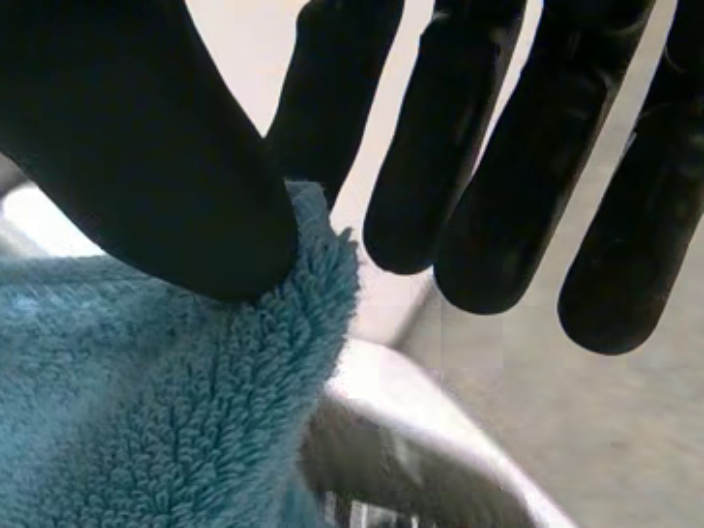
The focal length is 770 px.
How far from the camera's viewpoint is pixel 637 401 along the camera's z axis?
0.804m

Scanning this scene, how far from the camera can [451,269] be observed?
12.9cm

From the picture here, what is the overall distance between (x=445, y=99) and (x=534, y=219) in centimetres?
2.7

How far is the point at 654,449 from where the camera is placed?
77.4 cm

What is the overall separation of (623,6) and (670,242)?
3.7cm

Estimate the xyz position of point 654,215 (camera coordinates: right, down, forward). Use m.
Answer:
(0.045, -0.007, 0.113)

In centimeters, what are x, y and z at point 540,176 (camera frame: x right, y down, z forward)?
(3.1, -1.4, 12.6)

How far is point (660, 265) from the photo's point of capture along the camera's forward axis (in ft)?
0.371

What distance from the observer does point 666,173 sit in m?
0.113

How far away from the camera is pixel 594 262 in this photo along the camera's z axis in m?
0.116

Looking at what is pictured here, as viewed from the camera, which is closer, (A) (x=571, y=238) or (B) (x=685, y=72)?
(B) (x=685, y=72)

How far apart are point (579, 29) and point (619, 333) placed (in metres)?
0.049

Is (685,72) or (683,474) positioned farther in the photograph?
(683,474)

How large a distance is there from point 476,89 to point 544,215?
1.04 inches

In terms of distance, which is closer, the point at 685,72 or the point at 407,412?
the point at 685,72

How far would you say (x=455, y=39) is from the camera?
0.446ft

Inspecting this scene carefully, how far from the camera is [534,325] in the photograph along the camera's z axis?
933 millimetres

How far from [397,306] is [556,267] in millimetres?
230

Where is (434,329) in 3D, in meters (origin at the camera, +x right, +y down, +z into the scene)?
(0.115, 0.093, 1.058)

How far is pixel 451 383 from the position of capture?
1.008 m

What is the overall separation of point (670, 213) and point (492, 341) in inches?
34.61
